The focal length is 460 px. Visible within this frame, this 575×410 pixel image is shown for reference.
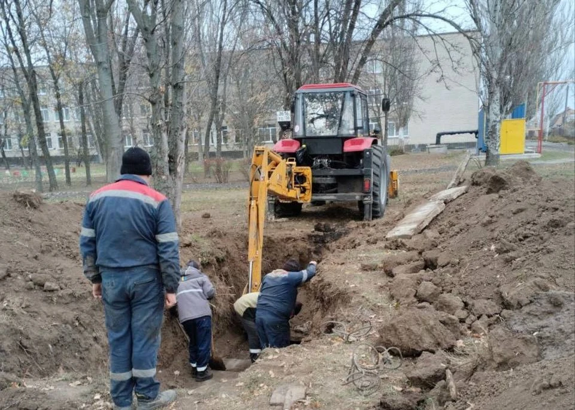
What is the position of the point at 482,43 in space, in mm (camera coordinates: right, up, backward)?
(6188, 5133, -14727)

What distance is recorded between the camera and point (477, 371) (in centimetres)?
318

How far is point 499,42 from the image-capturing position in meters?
15.7

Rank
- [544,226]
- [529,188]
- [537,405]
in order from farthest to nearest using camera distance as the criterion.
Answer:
[529,188]
[544,226]
[537,405]

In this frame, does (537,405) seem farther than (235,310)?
No

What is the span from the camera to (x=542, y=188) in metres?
6.37

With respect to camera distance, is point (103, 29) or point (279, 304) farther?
point (103, 29)

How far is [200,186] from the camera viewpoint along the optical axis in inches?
711

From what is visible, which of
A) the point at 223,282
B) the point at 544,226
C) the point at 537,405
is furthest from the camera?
the point at 223,282

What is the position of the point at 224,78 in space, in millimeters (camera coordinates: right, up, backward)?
(-3151, 6303, -23141)

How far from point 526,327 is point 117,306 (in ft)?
10.1

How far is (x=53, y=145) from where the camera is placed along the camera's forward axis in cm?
5084

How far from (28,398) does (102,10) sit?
33.7 ft

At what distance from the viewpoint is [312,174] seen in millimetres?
9312

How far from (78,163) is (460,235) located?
37.6 meters

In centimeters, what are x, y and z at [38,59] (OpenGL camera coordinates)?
(-978, 571, -1819)

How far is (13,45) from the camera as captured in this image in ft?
55.1

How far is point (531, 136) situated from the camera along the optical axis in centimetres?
4869

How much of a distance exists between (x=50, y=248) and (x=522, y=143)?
19162mm

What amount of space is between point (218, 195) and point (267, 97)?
35.2 ft

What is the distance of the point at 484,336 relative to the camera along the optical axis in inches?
155

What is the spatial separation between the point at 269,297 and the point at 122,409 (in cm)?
255
